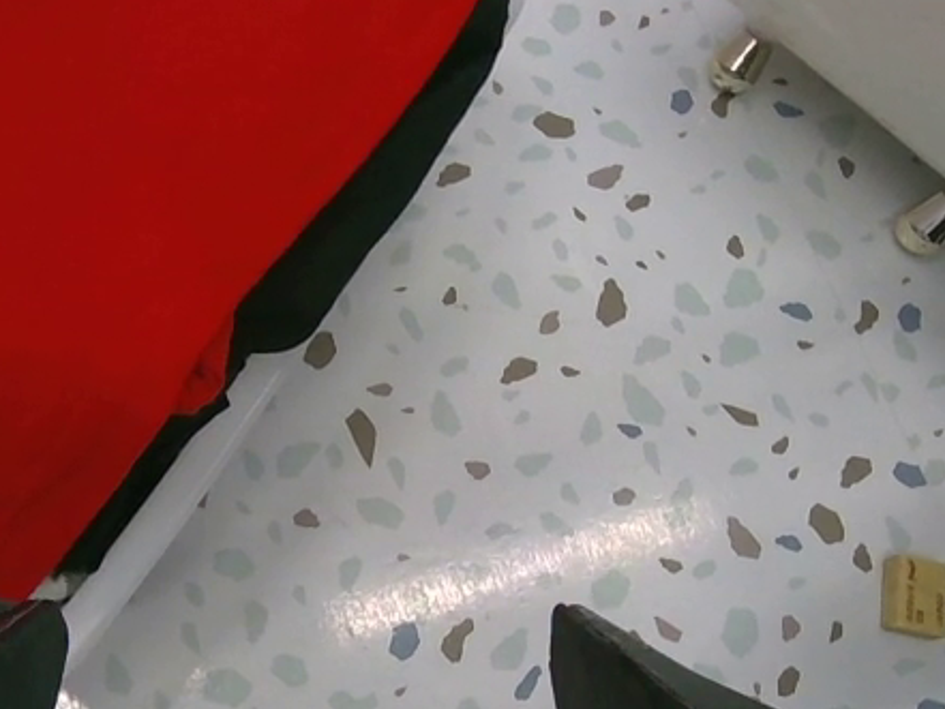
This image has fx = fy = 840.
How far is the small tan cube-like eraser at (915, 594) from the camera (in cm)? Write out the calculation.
True size ~ 3.3 cm
Edges: (915, 557), (915, 635)
Apparent size = 635 - 557 = 78 px
Distance = focal length * true size / apparent size = 840 * 3.3 / 78 = 35.5 cm
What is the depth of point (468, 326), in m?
0.388
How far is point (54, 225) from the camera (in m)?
0.214
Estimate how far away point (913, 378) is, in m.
0.393
